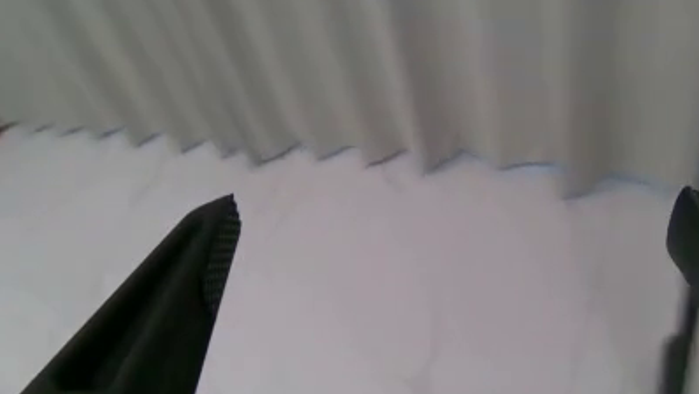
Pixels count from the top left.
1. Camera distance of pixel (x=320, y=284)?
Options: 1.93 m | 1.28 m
1.28 m
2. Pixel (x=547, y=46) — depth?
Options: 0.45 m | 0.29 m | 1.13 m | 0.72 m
1.13 m
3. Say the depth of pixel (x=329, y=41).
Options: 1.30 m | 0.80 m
1.30 m
